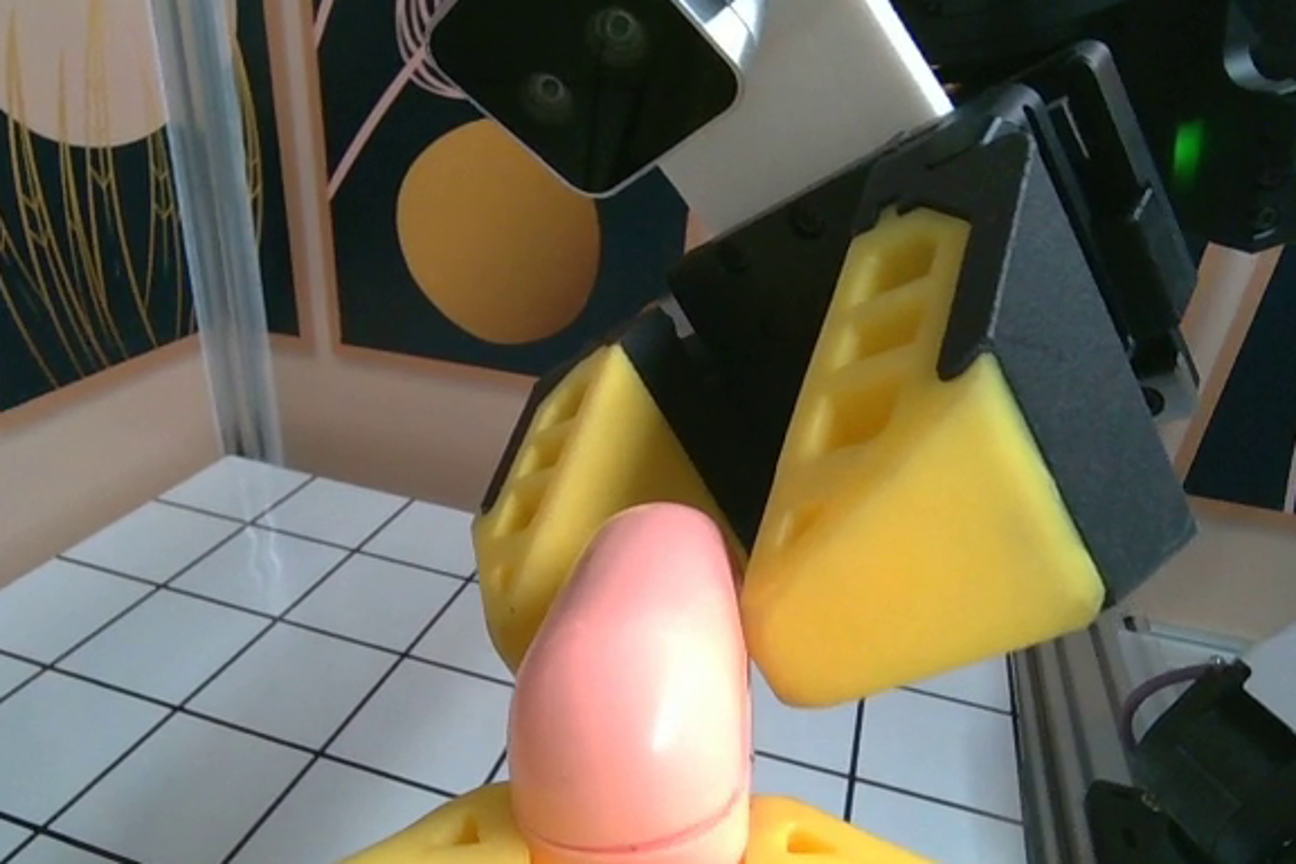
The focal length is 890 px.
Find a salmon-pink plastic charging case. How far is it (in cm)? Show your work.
Location: (631, 703)
Endpoints: (511, 779), (748, 779)
Apparent size = 748 - 511 = 237 px
Real size ≈ 2.1 cm
Distance from the camera = focal length × real size / apparent size = 890 × 2.1 / 237 = 7.9 cm
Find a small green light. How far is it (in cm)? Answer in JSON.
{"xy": [1191, 133], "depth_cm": 19.5}
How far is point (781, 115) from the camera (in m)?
0.152
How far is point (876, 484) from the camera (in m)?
0.094
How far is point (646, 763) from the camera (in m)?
0.071
